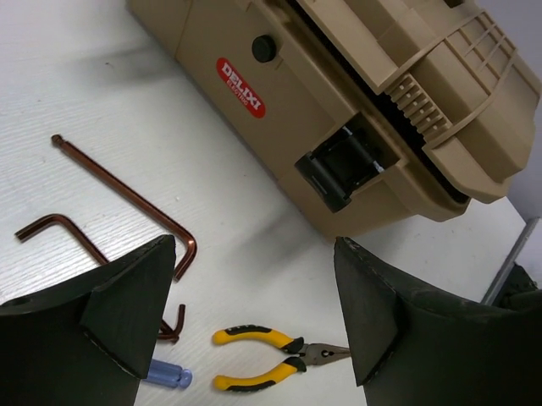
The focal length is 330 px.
You're trying to reach the toolbox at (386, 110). Move left or right?
right
I'd like the distance from the camera to the toolbox. (Unit: mm)
268
